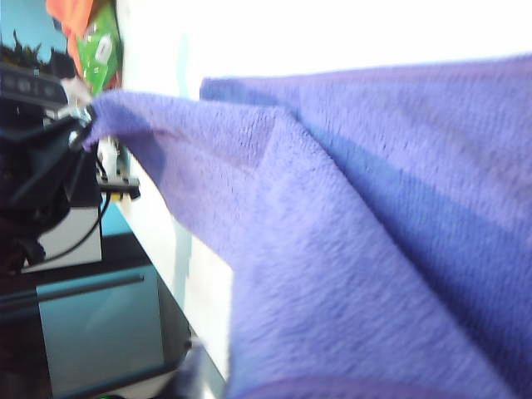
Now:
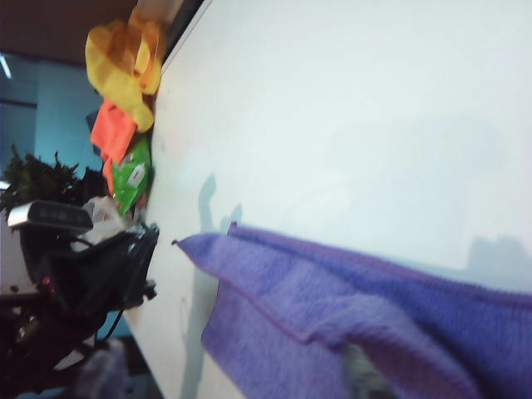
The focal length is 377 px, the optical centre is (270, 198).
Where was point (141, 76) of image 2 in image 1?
out of view
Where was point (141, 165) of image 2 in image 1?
[107, 36]
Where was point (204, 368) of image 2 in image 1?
[192, 247]
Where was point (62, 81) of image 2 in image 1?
out of view
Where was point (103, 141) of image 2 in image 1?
[62, 11]
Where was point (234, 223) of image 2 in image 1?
[207, 78]
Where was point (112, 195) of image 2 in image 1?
[82, 76]
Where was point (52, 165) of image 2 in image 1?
[12, 47]
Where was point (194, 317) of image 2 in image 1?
hidden
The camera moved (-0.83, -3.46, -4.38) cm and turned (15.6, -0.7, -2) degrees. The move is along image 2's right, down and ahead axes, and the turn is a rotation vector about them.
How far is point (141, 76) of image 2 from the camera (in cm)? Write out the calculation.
In image 1: out of view, so can't triangulate
Depth ≈ 76.1 cm
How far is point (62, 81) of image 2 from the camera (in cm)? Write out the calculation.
In image 1: out of view, so can't triangulate
Depth ≈ 321.7 cm
